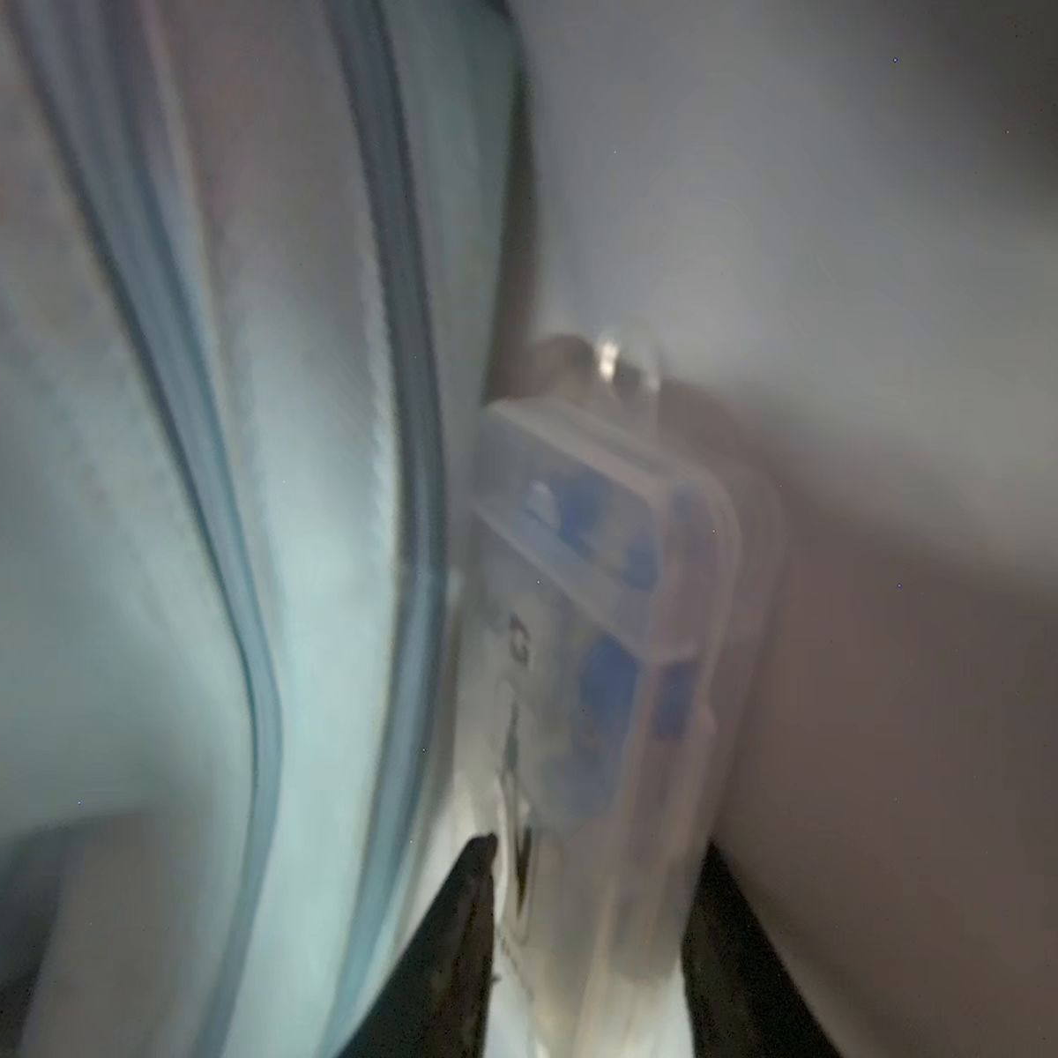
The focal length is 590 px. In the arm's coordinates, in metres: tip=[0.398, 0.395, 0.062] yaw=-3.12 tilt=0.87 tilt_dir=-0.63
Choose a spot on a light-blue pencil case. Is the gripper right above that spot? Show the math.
Light-blue pencil case: at (93, 550)
Where the gripper would land: (605, 867)
Gap right in the picture ≈ -0.038 m
Gap up in the picture ≈ 0.047 m
Picture right, in the arm's axes = (cos(yaw), sin(yaw)) = (cos(-3.12), sin(-3.12)) = (-1.000, -0.022)
Picture up, in the arm's axes = (-sin(yaw), cos(yaw)) = (0.022, -1.000)
Move = gap right · picture right + gap up · picture up = -0.038 · (-1.000, -0.022) + 0.047 · (0.022, -1.000) = (0.039, -0.046) m
New position = tip + move = (0.398, 0.395) + (0.039, -0.046) = (0.437, 0.349) m
Distance to move = √(0.039² + (-0.046)²) = 0.060 m
Lined up (within 0.02 m)? 0.060 ≥ 0.02, so no
